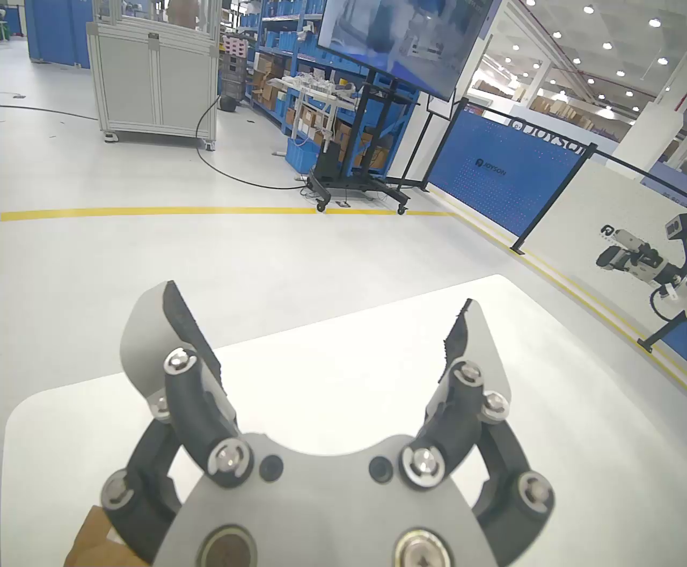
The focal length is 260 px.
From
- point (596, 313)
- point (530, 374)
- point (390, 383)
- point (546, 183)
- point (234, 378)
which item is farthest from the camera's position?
point (546, 183)

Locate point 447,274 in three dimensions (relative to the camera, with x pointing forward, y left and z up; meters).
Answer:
(1.949, -0.912, 0.104)

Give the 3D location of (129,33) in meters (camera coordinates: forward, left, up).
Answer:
(1.671, 1.466, 1.880)

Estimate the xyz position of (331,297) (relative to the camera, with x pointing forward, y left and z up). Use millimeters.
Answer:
(1384, -21, -51)

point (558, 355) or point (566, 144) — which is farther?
point (566, 144)

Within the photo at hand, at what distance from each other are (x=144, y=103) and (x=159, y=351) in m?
2.896

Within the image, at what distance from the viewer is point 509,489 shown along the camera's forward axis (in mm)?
63

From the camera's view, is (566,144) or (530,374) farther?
(566,144)

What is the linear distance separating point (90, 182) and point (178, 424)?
2273 mm

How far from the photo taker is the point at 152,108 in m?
2.078

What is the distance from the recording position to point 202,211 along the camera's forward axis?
1.673 meters

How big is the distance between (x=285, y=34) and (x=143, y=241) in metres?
4.215

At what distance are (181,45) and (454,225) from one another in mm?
3034

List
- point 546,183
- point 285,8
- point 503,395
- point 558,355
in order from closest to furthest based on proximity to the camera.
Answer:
point 503,395 → point 558,355 → point 546,183 → point 285,8

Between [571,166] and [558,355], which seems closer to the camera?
[558,355]

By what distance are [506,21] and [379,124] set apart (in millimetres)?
3429

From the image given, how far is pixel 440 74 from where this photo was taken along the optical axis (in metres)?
2.008

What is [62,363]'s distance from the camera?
2.593 feet

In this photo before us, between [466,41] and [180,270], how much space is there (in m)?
2.693

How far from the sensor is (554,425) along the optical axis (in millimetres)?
392

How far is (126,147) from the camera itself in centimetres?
212.2

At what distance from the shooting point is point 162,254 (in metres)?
1.287

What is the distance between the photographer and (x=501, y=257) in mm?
2557
